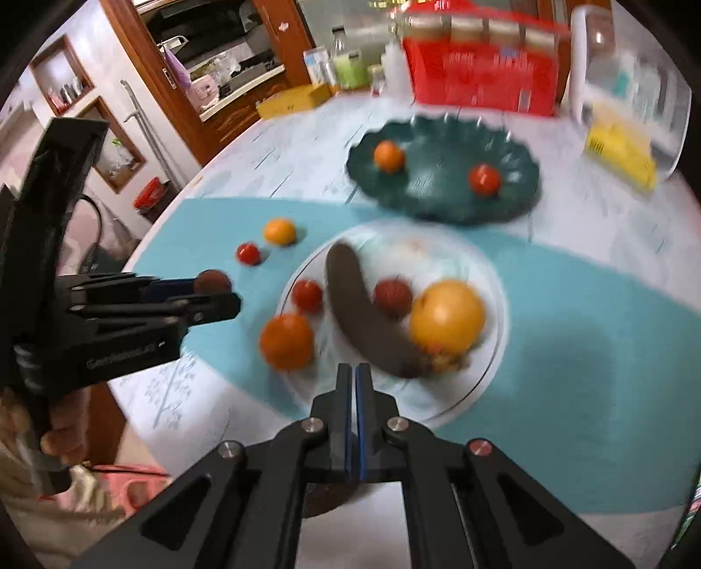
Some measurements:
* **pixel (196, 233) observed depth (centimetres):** 36.7
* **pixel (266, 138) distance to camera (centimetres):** 49.4
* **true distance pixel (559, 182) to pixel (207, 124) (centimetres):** 151.5
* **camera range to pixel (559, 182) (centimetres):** 24.1
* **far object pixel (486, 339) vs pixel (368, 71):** pixel (368, 71)
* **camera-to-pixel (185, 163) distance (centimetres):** 117.8
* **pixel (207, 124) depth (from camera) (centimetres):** 103.3
